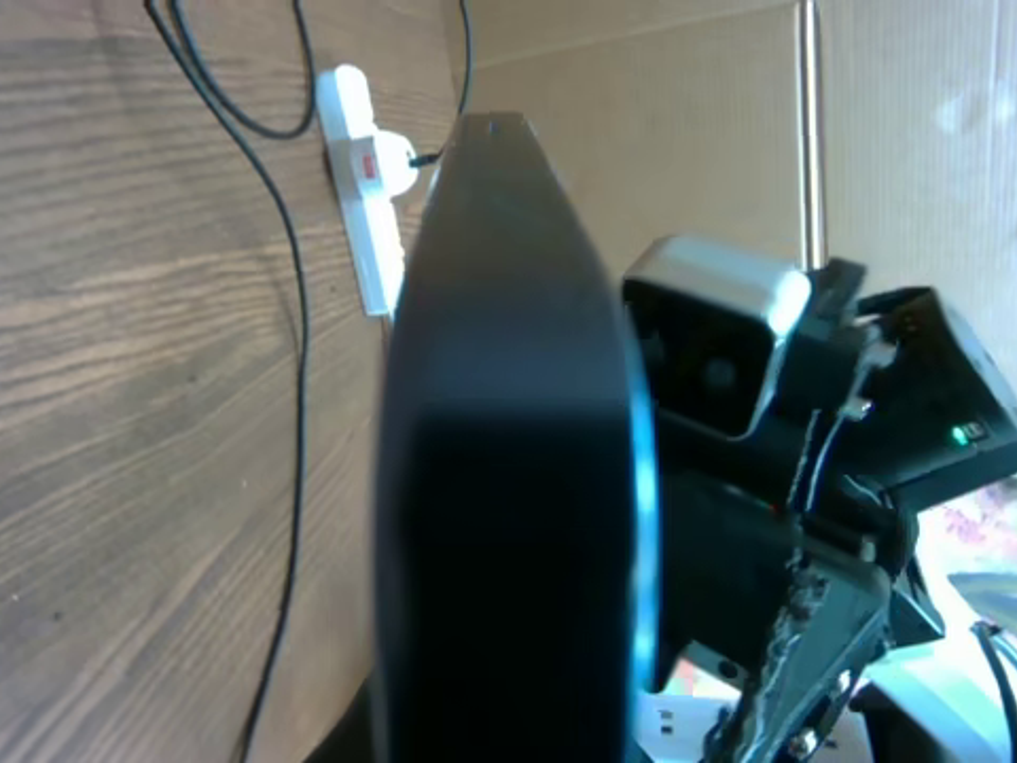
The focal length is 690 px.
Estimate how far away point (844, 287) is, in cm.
18.3
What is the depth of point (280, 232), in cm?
49.0
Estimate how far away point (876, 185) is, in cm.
85.1
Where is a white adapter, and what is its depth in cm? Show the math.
Pixel: (373, 172)
Edges: (339, 196), (415, 177)
Span in pixels = sqrt((415 - 339)**2 + (196 - 177)**2) = 78 px
Real span ~ 6.5 cm
Depth = focal length * real span / span in pixels = 690 * 6.5 / 78 = 57.5 cm
